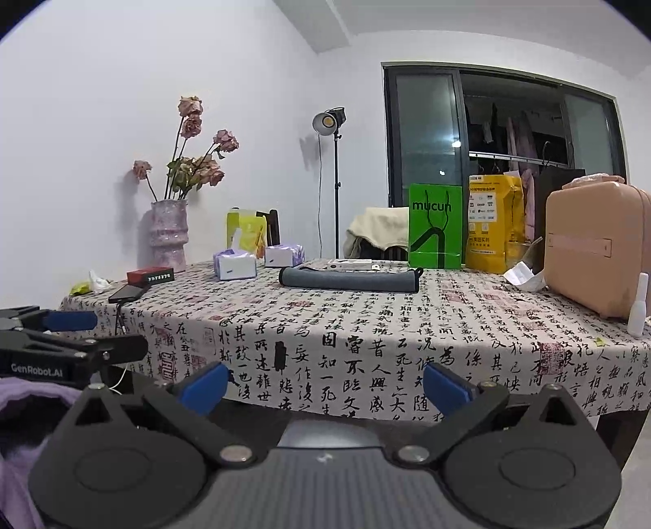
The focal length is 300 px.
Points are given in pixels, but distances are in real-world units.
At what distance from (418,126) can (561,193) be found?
6.952 feet

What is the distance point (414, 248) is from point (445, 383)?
0.882 m

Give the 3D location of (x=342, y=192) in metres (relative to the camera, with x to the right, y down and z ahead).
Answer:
(0.125, -0.796, 2.288)

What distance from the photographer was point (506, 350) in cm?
30.8

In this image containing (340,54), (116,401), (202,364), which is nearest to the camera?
(116,401)

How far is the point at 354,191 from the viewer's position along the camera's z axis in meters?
2.281

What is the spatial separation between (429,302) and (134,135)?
1.014 metres

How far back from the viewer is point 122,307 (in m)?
0.499

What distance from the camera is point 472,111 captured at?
287.5 cm

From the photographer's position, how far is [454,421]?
2.64 inches

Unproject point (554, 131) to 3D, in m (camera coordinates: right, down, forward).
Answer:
(2.905, -2.069, 2.605)

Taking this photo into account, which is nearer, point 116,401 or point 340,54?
point 116,401

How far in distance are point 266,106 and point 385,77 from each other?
1.294 metres

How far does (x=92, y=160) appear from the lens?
62.7 cm

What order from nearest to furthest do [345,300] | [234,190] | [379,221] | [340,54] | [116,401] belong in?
[116,401], [345,300], [234,190], [379,221], [340,54]

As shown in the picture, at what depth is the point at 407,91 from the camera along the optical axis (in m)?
2.133

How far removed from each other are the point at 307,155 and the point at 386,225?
91.1 centimetres

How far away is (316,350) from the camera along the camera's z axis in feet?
1.243

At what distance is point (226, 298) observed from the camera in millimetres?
562

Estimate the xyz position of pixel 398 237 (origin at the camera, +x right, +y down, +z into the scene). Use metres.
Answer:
(0.435, -0.336, 1.773)

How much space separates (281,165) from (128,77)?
122.1 centimetres

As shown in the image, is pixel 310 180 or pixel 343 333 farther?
pixel 310 180

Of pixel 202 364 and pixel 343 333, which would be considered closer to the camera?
pixel 343 333
